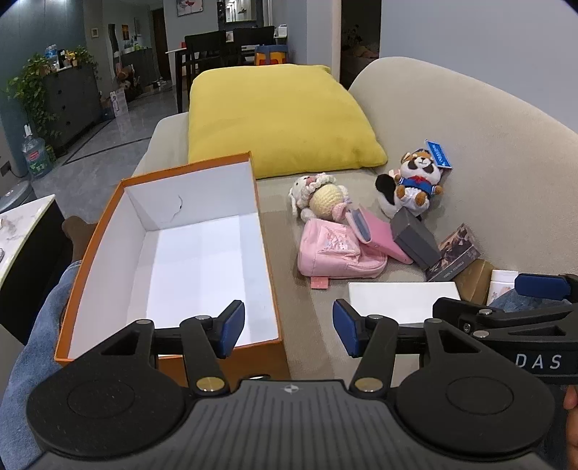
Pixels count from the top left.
**Question:** What's the distance from my viewpoint to the pink pouch at 335,253 in mm?
**Answer:** 311 mm.

**Question:** Checking: how far is the crochet doll at 321,195 from my camera right now in mm?
**Answer:** 362 mm.

**Question:** Measure the straight-line distance from the surface at 332,250 to the pink pouch at 335,253. Report lengths in mm.
**Answer:** 5 mm.

**Question:** Which is further off, the flat white box at 401,300 or the yellow cushion at 278,119?
**Answer:** The yellow cushion.

**Question:** The empty orange box at 90,253 or the pink box at 379,231: which one is farther away from the camera?
**Answer:** The pink box.

**Question:** Please compute the straight-line distance between the plush panda at 415,180 and the empty orange box at 90,253. Report lengths in mm.
**Answer:** 418 mm.

**Question:** Need to know the nearer one: the surface at 385,31 or the plush panda at 415,180.
**Answer:** The plush panda at 415,180.

**Question:** Which is at less depth: the surface at 399,307 or the surface at 354,319?
**Answer:** The surface at 354,319.

